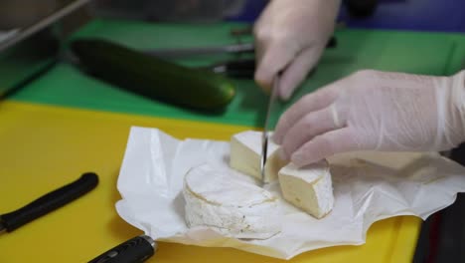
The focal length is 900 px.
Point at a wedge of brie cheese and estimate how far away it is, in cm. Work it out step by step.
Location: (230, 204)
Edge pixels: (184, 185), (280, 225)
Apparent size = sqrt((280 - 184)^2 + (225 - 185)^2) = 104 px
Physical size ≈ 10.8 cm
Depth = focal length * physical size / apparent size = 900 * 10.8 / 104 = 93.5 cm
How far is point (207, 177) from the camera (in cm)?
97.8
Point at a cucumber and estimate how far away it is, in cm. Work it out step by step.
Location: (154, 75)
Edge pixels: (71, 47), (232, 99)
Apparent size = sqrt((232 - 71)^2 + (99 - 47)^2) = 169 px
Physical size ≈ 23.3 cm
Depth = focal length * physical size / apparent size = 900 * 23.3 / 169 = 124.1 cm
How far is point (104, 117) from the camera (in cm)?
123.2
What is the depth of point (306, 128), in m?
1.013
